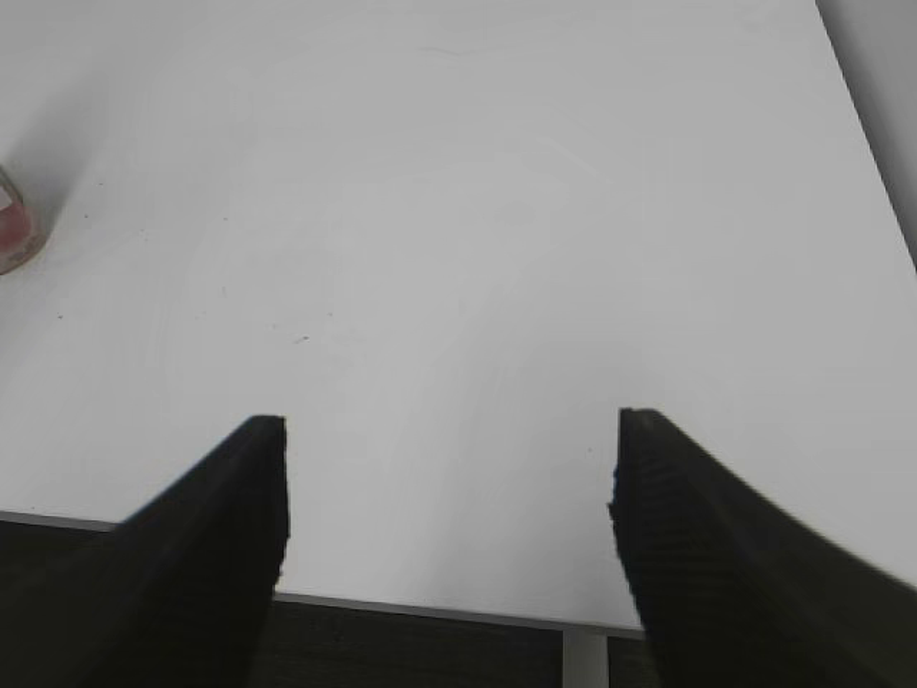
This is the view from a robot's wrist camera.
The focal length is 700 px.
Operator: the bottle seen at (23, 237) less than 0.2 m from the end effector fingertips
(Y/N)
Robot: N
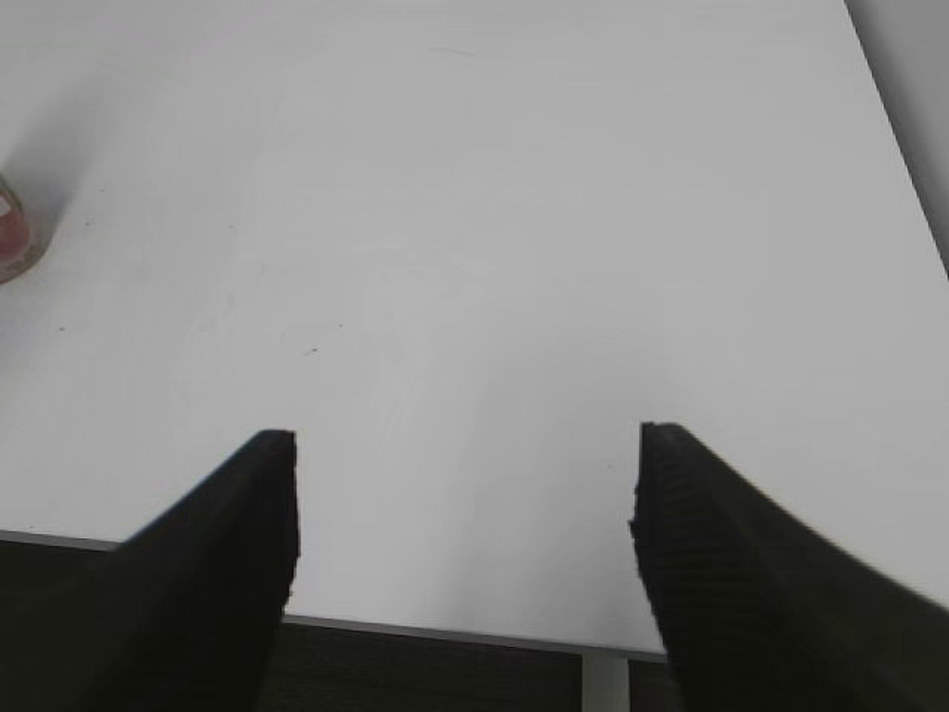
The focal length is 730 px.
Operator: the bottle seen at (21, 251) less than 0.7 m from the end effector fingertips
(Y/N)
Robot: Y
